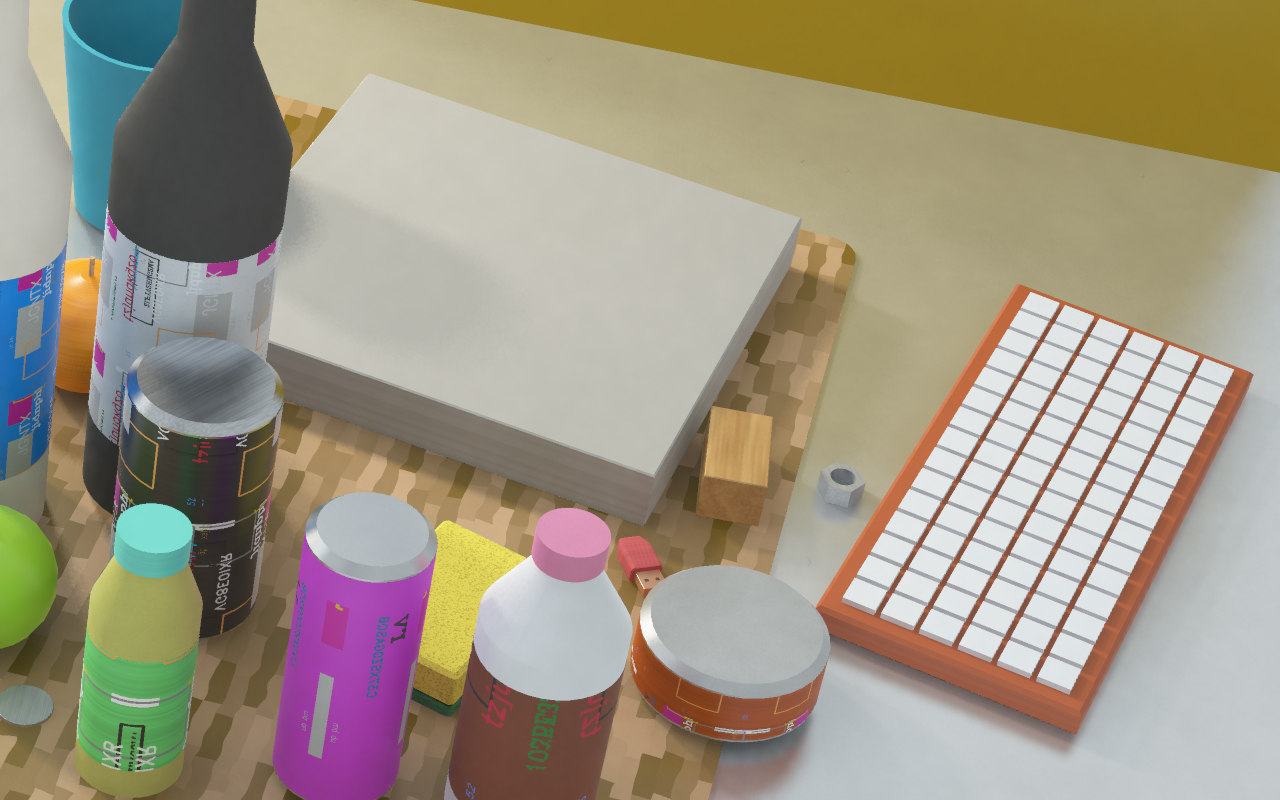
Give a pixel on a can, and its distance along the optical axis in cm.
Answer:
(353, 647), 142.3 cm

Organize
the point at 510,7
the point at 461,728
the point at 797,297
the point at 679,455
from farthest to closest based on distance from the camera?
the point at 510,7, the point at 797,297, the point at 679,455, the point at 461,728

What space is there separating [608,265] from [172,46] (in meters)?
0.34

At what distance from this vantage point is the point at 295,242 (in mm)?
1736

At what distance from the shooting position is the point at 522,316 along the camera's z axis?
1.72 metres

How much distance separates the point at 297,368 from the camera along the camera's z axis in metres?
1.68

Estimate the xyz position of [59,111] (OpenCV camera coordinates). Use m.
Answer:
(-0.300, -0.149, 1.848)

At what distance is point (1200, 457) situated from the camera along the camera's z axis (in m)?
1.76

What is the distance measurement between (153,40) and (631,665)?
43.2 cm

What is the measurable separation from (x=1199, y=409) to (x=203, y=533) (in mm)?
542

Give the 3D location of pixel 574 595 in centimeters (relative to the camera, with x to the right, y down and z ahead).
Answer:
(-2.6, 7.7, 141.1)

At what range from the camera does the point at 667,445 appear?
166.1 cm

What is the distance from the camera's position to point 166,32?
177.6 centimetres

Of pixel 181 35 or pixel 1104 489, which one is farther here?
pixel 1104 489

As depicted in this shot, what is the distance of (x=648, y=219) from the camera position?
1802 mm

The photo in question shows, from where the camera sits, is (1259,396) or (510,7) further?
(510,7)

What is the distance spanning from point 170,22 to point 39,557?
373 millimetres

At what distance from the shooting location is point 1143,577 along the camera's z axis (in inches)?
65.93
